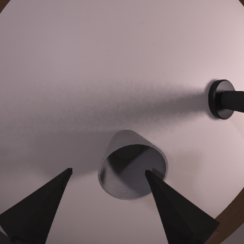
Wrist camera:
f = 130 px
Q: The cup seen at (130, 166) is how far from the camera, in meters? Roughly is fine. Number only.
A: 0.23
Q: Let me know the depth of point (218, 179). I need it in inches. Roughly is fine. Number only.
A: 12
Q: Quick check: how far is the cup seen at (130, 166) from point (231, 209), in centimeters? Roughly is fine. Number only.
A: 258
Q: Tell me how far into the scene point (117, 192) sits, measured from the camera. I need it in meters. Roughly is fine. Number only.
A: 0.16
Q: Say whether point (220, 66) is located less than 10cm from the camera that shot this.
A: nope
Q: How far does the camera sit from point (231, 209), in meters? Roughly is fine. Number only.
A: 1.31
